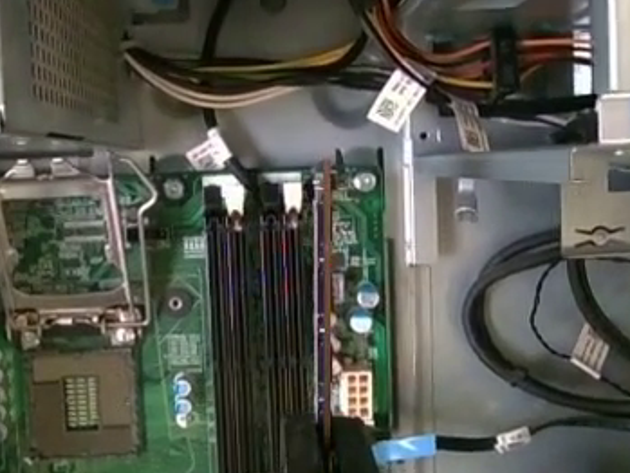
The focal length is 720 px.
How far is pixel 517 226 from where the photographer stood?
0.294 meters

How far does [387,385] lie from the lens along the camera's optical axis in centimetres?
28.2

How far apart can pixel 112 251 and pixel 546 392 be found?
175 millimetres

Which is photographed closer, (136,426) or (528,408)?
(136,426)

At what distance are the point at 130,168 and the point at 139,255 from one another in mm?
33

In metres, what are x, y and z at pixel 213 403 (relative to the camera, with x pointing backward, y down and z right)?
(-0.274, 0.064, -0.039)

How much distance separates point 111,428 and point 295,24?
0.171 meters

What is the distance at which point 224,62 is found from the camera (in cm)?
26.1

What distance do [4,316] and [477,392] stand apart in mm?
191

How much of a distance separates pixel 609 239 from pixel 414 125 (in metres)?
0.082

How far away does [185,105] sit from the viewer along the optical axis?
0.893ft

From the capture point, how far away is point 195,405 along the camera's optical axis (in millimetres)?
276

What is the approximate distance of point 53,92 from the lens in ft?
0.509

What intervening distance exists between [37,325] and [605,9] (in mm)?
219

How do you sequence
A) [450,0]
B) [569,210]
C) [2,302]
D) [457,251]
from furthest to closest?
1. [457,251]
2. [2,302]
3. [569,210]
4. [450,0]

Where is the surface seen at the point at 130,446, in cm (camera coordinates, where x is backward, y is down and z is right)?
(-27.3, 8.1, -7.1)

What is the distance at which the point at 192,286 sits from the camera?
271 millimetres

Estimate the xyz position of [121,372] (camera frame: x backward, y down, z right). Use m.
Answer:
(-0.270, 0.052, -0.074)

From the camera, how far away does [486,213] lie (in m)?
0.293

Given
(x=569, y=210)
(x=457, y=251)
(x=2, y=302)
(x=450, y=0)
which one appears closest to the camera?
(x=450, y=0)

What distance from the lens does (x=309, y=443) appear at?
147mm

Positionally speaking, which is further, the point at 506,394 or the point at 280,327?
the point at 506,394

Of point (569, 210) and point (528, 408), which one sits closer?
point (569, 210)
